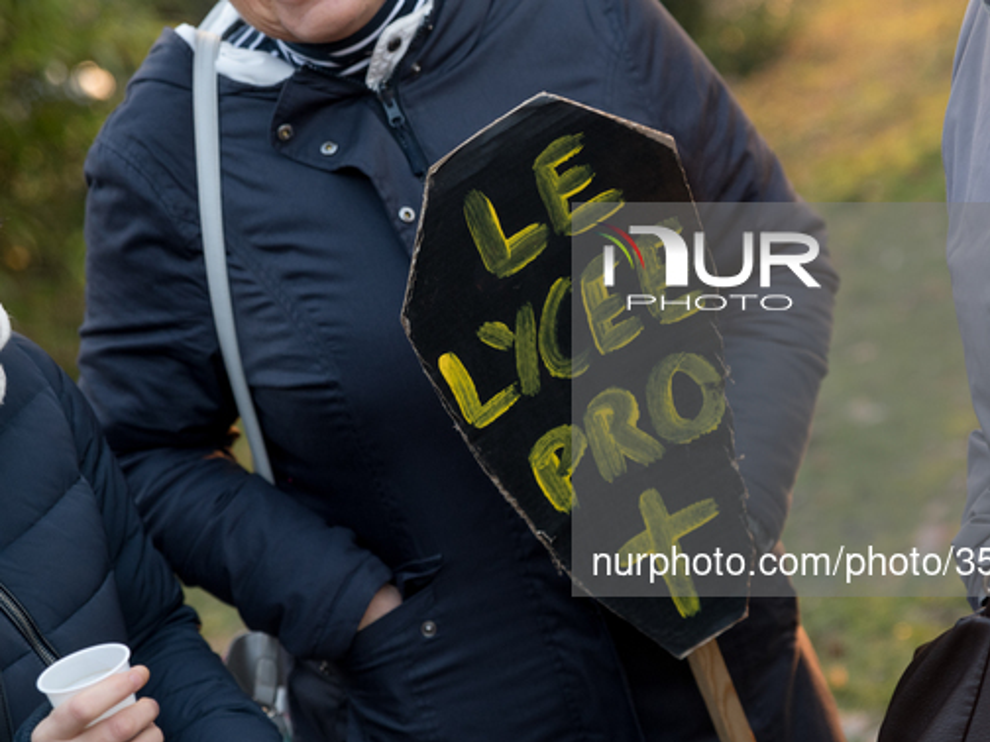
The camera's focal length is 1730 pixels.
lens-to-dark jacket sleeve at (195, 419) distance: 148 cm
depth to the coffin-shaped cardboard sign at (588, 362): 138 cm
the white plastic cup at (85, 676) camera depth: 125 cm
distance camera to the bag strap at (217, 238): 139 cm
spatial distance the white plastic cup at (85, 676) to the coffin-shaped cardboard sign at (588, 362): 45 cm
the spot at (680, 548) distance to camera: 143 cm
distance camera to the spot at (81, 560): 134 cm
